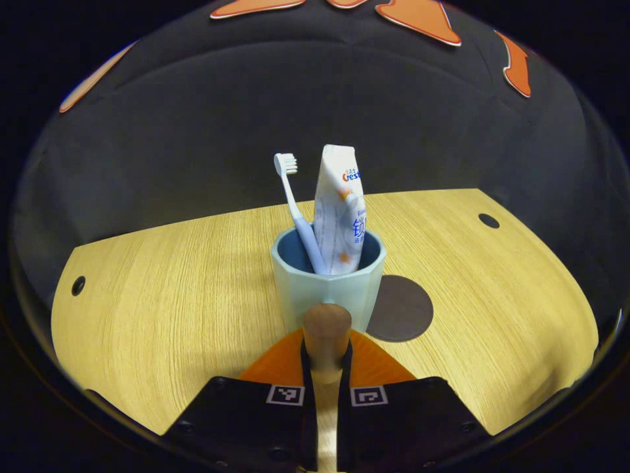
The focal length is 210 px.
Is the pale blue cup at less than 10 inches from the camera? Reply YES or NO. Answer: YES.
Is the point at (281, 361) nearer the camera than the wooden desktop at (177, 295) is? Reply YES or NO. Answer: YES.
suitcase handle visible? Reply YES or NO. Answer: NO.
